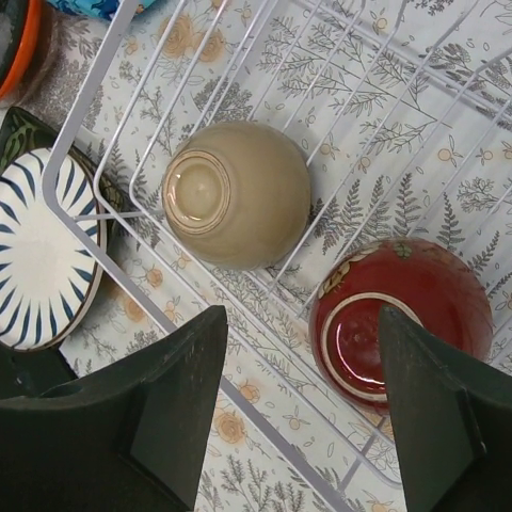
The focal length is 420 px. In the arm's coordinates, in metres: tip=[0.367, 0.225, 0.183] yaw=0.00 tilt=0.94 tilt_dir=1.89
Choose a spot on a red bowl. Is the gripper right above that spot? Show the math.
Red bowl: pixel (410, 274)
Spot straight below the gripper: (364, 297)
Gap right in the image ≈ 0.022 m
Gap up in the image ≈ 0.012 m
Image right, in the arm's axes = (cos(yaw), sin(yaw)) = (cos(0.00), sin(0.00)) = (1.000, 0.000)
Image up, in the arm's axes = (-sin(yaw), cos(yaw)) = (0.000, 1.000)
Move = gap right × image right + gap up × image up = 0.022 × (1.000, 0.000) + 0.012 × (0.000, 1.000) = (0.022, 0.012) m
Goal = tip + move = (0.367, 0.225) + (0.022, 0.012) = (0.389, 0.237) m
Distance to move = √(0.022² + 0.012²) = 0.025 m
Lined up (within 0.02 m)? 0.025 ≥ 0.02, so no
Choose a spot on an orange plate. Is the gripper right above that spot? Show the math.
Orange plate: pixel (29, 40)
Spot straight below the gripper: (364, 297)
Gap right in the image ≈ -0.345 m
Gap up in the image ≈ 0.233 m
Image right, in the arm's axes = (cos(yaw), sin(yaw)) = (cos(0.00), sin(0.00)) = (1.000, 0.000)
Image up, in the arm's axes = (-sin(yaw), cos(yaw)) = (0.000, 1.000)
Move = gap right × image right + gap up × image up = -0.345 × (1.000, 0.000) + 0.233 × (0.000, 1.000) = (-0.345, 0.233) m
Goal = tip + move = (0.367, 0.225) + (-0.345, 0.233) = (0.022, 0.458) m
Distance to move = √((-0.345)² + 0.233²) = 0.416 m
Lined up (within 0.02 m)? 0.416 ≥ 0.02, so no
